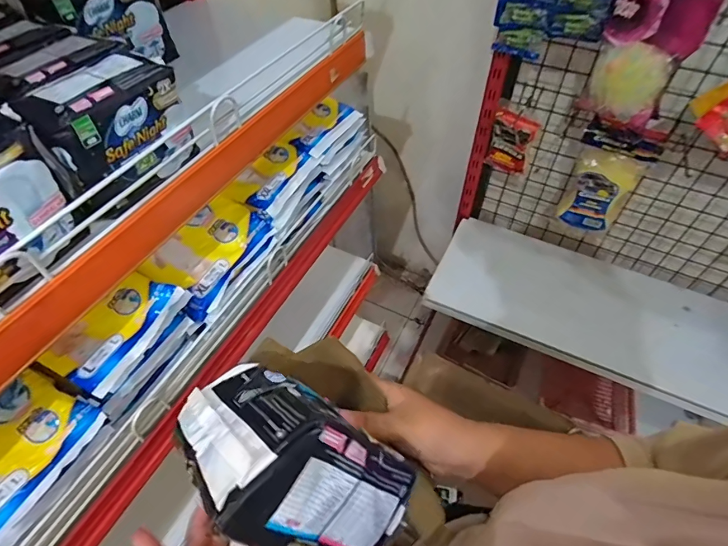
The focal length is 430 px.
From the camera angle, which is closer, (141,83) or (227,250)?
(141,83)

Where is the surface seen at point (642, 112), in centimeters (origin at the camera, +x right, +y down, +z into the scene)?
(48.7, -28.1, 75.5)

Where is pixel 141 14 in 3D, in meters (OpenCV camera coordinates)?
(-0.260, -0.301, 0.505)

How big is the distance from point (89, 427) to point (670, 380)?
1.223 meters

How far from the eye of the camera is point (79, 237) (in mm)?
355

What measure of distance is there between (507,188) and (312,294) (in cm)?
63.7

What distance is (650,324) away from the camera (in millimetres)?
1121

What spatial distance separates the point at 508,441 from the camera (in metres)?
0.379

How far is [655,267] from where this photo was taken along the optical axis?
1183 millimetres

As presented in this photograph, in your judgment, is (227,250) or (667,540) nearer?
(667,540)

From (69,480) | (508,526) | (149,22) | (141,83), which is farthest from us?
(149,22)

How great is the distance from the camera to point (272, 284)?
59.7 cm

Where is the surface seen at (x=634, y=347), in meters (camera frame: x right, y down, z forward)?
(0.694, 0.192, 1.110)

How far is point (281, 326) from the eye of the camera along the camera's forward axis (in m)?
1.223

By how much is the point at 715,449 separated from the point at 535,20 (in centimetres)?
76.9

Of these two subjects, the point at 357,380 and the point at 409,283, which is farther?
the point at 409,283

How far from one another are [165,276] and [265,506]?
1.034ft

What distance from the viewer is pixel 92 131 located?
32.4cm

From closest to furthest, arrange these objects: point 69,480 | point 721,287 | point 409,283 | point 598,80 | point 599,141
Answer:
point 69,480
point 598,80
point 599,141
point 721,287
point 409,283

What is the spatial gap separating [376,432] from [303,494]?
0.345 feet

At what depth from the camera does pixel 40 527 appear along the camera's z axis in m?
0.376

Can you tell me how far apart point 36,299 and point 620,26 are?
3.033 feet

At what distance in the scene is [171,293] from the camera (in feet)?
1.467
